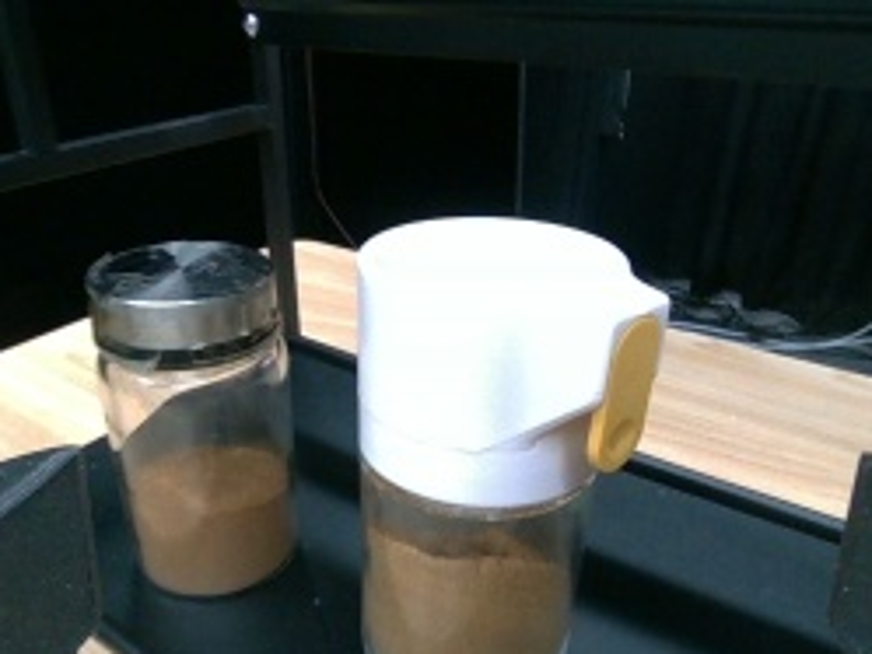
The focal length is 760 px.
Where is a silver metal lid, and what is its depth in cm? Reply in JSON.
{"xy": [176, 292], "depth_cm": 20.2}
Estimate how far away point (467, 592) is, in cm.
16.5
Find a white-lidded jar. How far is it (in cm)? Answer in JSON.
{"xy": [513, 323], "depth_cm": 13.1}
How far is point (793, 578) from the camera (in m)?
0.232
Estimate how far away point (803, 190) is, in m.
1.813
